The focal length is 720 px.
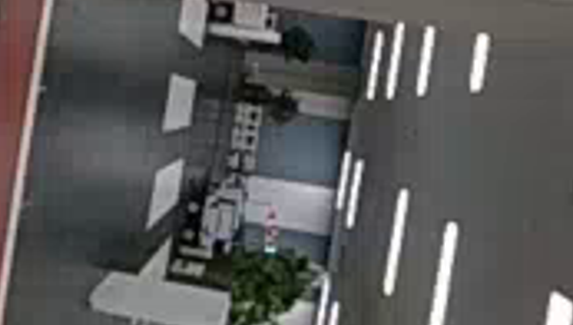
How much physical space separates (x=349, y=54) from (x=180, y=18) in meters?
7.847

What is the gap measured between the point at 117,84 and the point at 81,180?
77.1cm

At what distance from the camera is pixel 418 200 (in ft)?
26.291

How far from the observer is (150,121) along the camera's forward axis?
5.898m

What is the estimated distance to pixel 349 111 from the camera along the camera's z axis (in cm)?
1395.5

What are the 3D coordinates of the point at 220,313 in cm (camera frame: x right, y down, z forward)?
(-45.8, 99.8, 487.3)

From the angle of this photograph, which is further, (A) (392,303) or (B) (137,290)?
(A) (392,303)

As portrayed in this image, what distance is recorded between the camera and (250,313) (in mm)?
8837

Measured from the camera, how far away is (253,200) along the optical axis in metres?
14.373

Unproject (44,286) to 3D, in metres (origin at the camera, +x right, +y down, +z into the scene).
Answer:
(-1.277, 0.655, 3.714)

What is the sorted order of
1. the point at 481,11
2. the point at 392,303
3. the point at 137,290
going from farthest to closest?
the point at 392,303 → the point at 137,290 → the point at 481,11

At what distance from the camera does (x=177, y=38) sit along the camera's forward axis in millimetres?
6481

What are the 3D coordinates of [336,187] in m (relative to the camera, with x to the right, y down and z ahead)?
(0.913, 0.460, 14.397)

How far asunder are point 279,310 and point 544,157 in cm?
525.2

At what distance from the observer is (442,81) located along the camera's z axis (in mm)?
7839

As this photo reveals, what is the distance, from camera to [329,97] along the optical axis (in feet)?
46.805

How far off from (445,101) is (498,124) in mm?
1806

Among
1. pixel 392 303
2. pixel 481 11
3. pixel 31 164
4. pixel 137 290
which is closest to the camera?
pixel 481 11

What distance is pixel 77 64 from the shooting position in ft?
11.872

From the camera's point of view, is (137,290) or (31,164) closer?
(31,164)

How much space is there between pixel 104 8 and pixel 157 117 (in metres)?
2.324

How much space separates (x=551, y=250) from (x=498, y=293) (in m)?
0.875
